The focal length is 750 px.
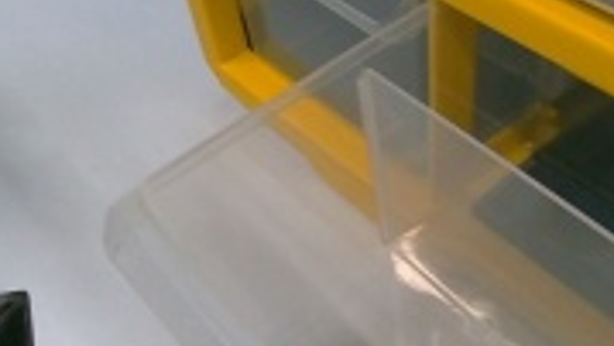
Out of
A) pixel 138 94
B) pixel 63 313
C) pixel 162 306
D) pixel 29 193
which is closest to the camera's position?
pixel 162 306

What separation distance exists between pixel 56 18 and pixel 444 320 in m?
0.282

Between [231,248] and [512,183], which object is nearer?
[512,183]

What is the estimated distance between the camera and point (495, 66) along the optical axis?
0.235 meters

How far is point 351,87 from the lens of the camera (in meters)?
0.198

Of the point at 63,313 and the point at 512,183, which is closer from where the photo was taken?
the point at 512,183

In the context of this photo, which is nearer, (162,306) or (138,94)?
(162,306)

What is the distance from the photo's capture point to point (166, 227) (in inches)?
6.59

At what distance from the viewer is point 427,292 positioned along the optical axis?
0.860 feet

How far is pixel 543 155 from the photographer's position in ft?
0.876

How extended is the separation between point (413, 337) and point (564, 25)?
0.407 feet

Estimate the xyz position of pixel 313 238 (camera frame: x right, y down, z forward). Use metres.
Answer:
(0.003, 0.026, 0.289)

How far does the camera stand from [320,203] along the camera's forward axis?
300mm

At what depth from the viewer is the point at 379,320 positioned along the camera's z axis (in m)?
0.258

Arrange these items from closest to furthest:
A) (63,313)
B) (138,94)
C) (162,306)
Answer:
1. (162,306)
2. (63,313)
3. (138,94)

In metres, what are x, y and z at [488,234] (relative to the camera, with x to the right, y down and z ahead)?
(0.047, 0.016, 0.192)

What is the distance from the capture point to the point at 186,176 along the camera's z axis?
0.179 metres

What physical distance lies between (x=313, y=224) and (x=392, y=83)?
98 mm

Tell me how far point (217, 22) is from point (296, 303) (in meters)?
0.126

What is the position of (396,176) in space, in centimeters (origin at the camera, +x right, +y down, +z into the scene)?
(2.5, 0.1, 21.3)

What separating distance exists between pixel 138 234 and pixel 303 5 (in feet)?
0.440

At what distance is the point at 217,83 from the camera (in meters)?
0.362

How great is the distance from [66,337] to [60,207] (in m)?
0.068
